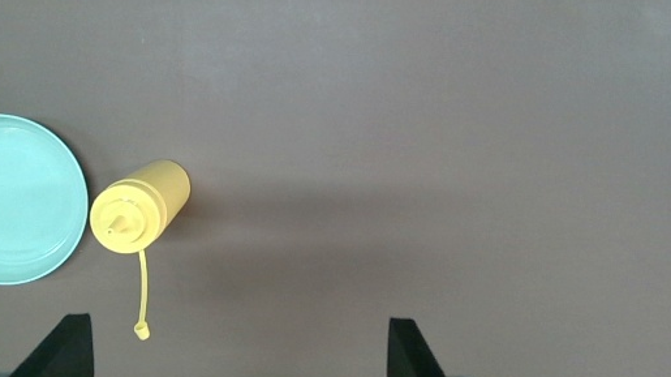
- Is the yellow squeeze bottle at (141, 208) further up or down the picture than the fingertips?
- up
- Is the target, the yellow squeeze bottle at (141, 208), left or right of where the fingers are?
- left
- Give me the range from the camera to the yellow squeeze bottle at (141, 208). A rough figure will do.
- 43 cm
